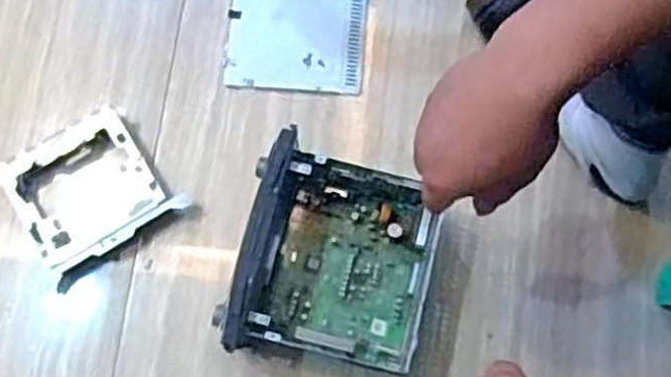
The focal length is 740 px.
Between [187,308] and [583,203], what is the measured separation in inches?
17.55

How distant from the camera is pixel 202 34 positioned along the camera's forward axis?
85.4 centimetres

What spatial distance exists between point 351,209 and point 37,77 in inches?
14.93

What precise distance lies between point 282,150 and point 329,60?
0.636 feet

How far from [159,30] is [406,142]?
1.024 feet

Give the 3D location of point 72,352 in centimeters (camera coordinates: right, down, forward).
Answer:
(-27.5, 17.1, 78.0)

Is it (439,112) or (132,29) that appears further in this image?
(132,29)

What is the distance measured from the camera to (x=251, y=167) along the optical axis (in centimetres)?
82.7

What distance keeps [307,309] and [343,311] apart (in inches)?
1.48

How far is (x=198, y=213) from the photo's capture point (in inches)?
31.75

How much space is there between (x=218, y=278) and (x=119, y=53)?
28.2 centimetres

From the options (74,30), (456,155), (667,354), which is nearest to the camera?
(456,155)

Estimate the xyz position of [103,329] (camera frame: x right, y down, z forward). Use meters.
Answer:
(-0.243, 0.148, 0.779)

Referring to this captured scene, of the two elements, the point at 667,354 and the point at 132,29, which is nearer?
the point at 667,354

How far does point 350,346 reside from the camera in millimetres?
729

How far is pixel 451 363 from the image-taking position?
0.759 m

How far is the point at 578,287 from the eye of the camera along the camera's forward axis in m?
0.779

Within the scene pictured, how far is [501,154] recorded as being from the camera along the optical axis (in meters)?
0.403

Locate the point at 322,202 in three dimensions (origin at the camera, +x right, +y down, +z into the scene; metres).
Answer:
(-0.014, 0.015, 0.779)

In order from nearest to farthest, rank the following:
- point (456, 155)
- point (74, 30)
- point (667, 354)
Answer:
1. point (456, 155)
2. point (667, 354)
3. point (74, 30)

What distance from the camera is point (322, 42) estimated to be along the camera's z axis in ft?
2.782

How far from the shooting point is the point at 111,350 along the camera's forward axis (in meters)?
0.777
